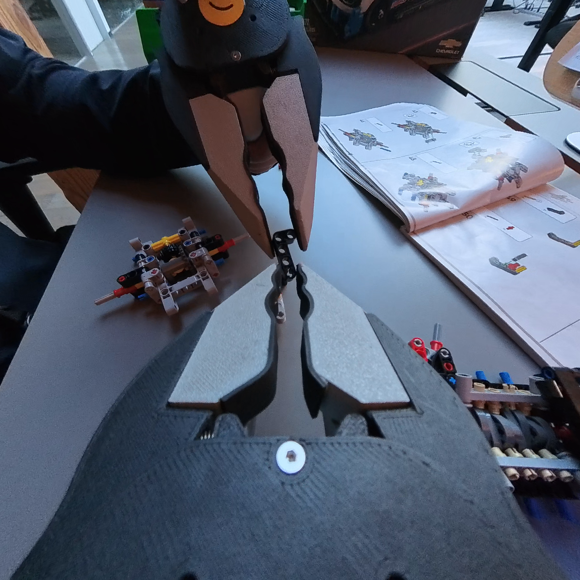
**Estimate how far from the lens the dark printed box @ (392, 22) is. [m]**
approx. 0.53 m

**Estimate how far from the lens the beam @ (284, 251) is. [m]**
approx. 0.15 m

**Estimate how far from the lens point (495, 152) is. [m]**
approx. 0.27 m

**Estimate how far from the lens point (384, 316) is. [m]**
approx. 0.19 m

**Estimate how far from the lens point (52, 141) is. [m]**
approx. 0.28 m

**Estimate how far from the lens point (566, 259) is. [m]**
approx. 0.21 m

